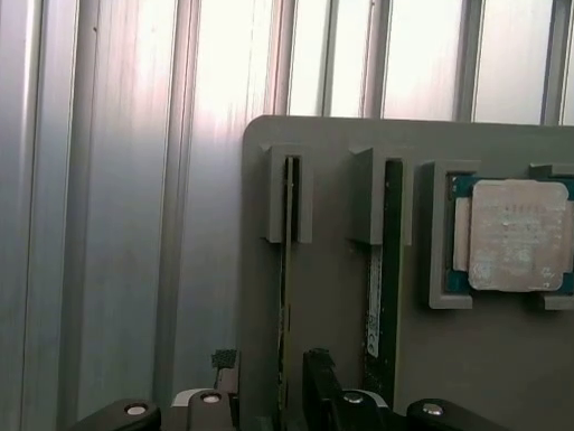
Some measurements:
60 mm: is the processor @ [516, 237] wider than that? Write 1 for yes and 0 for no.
0
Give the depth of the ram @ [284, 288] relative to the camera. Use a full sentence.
The camera sees the ram @ [284, 288] at a depth of 164 mm.
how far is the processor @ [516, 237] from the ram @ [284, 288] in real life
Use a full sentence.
In the real scene, the ram @ [284, 288] and the processor @ [516, 237] are separated by 92 mm, point to point.
